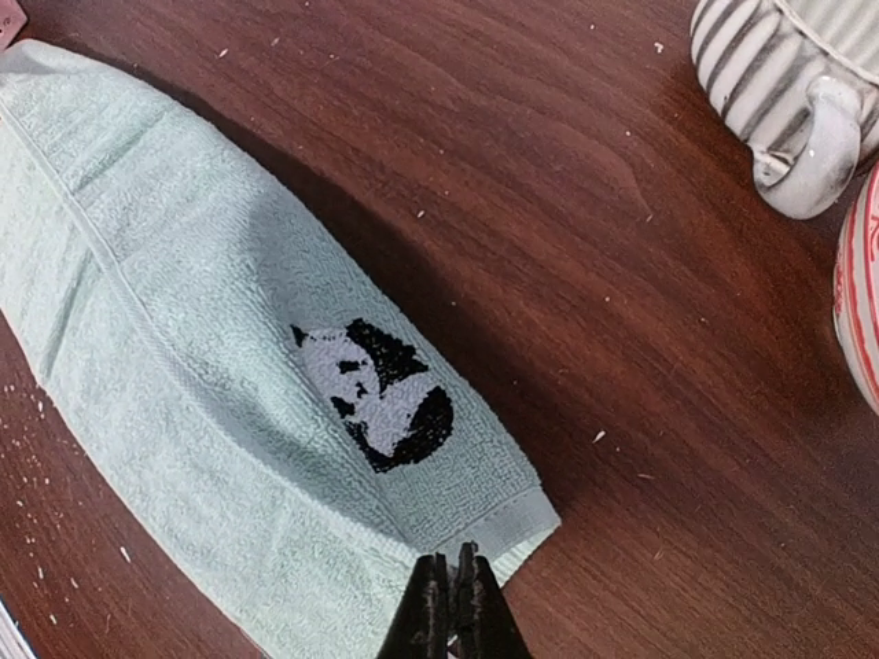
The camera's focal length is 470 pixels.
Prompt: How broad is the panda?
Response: 1.3 in

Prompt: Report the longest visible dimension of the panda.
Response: 2.2 in

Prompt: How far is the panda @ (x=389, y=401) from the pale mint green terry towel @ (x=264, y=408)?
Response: 1.8 in

